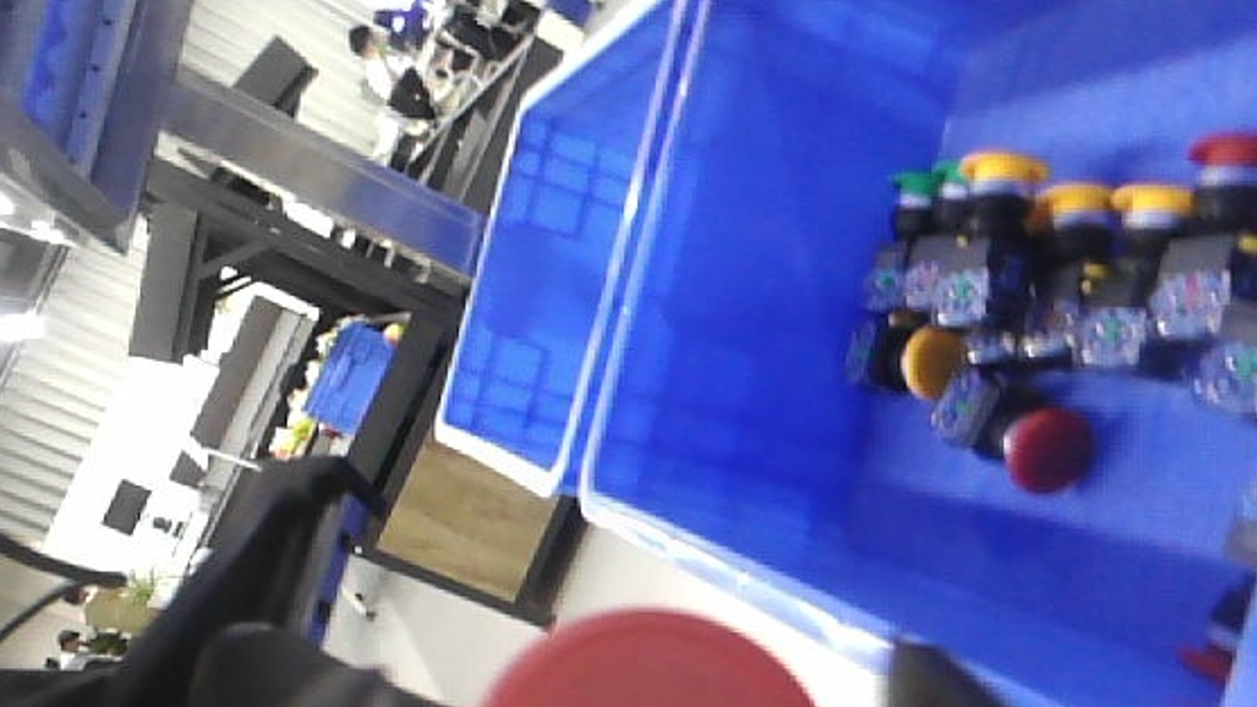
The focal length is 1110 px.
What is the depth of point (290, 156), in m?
1.024
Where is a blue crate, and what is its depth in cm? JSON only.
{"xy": [516, 412], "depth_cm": 104.0}
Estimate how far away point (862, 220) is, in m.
0.631
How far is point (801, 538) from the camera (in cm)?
62.0
